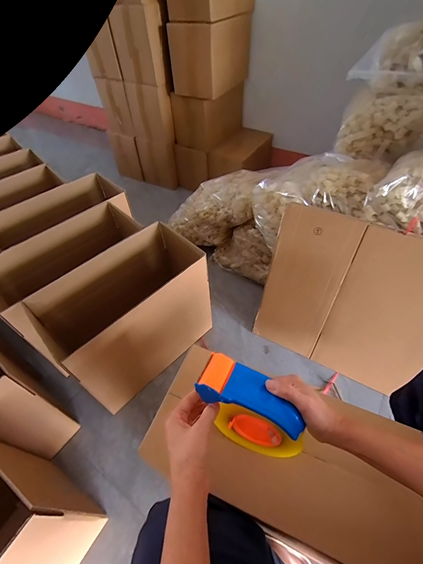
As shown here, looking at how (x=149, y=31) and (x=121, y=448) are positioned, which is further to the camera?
(x=149, y=31)

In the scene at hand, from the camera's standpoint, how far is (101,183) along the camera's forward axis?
1.056 meters

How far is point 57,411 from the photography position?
2.333ft

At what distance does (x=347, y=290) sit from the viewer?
2.581 ft

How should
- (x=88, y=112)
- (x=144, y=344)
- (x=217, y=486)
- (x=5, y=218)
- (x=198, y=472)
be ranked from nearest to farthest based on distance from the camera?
(x=198, y=472) → (x=217, y=486) → (x=144, y=344) → (x=5, y=218) → (x=88, y=112)

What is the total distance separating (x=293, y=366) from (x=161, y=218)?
1.028 metres

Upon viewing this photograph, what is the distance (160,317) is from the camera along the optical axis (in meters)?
0.739

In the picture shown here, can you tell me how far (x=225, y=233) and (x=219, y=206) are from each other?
0.118 m

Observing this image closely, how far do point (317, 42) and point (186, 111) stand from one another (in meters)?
0.687

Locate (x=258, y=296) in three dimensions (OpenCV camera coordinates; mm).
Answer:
(174, 54, 1045)

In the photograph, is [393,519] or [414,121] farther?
[414,121]

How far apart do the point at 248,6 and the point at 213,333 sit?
51.59 inches

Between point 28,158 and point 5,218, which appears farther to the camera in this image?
point 28,158

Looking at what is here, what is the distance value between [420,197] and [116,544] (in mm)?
1054

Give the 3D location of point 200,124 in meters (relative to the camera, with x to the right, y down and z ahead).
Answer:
(-0.052, -0.725, 1.306)

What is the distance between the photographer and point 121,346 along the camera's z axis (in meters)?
0.692

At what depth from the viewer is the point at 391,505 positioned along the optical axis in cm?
40.1

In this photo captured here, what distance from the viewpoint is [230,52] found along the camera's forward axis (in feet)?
3.833

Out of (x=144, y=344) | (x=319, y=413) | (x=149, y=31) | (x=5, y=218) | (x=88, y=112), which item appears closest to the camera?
(x=319, y=413)

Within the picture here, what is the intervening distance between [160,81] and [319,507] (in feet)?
4.914

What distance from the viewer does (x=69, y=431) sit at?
76.1cm

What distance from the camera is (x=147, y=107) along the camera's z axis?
1.332 metres

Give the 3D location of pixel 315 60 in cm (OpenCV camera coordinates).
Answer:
(51.1, -108.8, 139.7)
